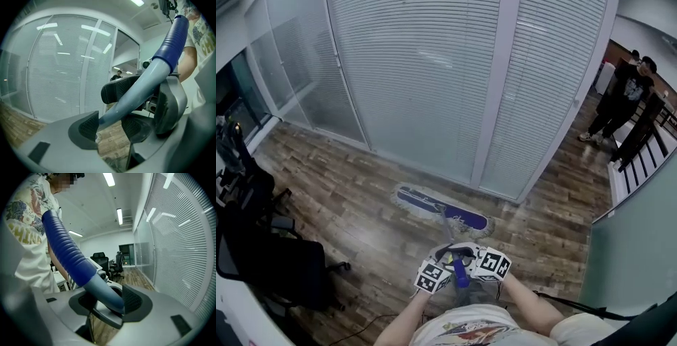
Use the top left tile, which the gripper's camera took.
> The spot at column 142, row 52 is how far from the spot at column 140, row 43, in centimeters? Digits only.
39.9
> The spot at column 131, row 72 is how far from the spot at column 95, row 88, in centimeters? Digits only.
534.6
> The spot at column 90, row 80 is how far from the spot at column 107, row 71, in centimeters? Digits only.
34.2
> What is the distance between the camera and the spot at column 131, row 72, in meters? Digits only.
5.213
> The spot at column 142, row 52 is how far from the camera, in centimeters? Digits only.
116.0
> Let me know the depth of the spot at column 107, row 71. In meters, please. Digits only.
0.938
